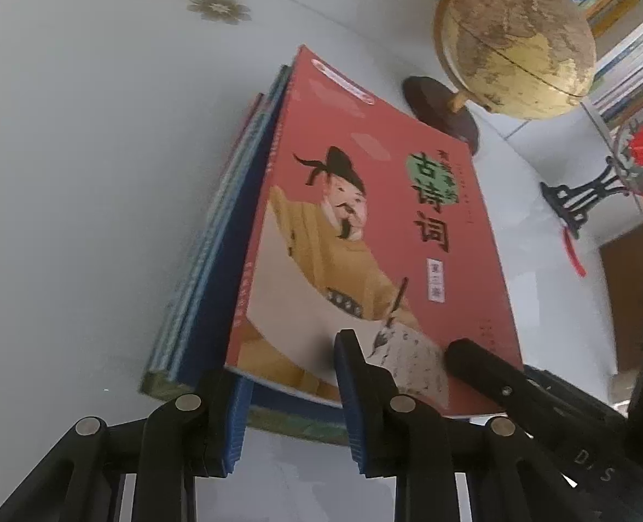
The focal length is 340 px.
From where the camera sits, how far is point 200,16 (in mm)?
271

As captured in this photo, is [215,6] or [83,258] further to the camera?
[215,6]

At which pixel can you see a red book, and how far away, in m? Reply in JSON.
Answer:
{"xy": [378, 238], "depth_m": 0.171}

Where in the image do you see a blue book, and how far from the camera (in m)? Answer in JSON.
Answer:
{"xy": [230, 282], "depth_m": 0.133}

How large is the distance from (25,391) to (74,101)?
7.82 inches

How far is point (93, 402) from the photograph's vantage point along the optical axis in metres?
0.130

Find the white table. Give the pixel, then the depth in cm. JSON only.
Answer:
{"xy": [21, 216], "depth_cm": 13.7}

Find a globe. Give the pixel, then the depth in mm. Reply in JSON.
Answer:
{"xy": [514, 41], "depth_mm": 230}

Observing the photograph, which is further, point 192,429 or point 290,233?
point 290,233

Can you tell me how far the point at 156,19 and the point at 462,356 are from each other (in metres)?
0.381

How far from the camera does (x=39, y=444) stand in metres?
0.105

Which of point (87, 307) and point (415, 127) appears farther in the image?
point (415, 127)

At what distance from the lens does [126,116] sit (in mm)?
194

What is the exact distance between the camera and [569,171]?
54.2 centimetres

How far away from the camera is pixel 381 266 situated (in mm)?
164

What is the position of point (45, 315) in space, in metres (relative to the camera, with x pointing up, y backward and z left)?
(-0.030, -0.131, 0.144)

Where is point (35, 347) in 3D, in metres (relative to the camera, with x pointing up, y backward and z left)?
(-0.047, -0.123, 0.146)

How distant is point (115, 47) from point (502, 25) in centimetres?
35.8

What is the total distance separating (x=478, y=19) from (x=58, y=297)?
1.353 ft

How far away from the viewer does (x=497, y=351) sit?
165 millimetres

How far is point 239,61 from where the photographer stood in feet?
0.880
